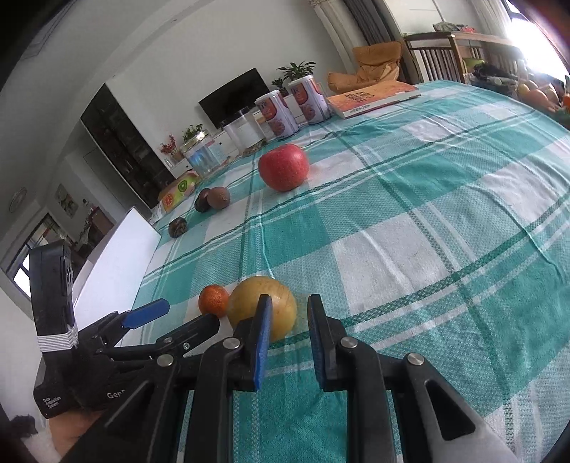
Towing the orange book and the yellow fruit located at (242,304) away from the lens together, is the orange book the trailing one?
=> No.
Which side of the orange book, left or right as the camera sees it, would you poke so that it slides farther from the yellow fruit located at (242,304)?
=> Left.
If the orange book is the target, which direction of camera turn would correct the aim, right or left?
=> Right.
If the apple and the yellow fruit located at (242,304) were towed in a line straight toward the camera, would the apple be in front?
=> No.
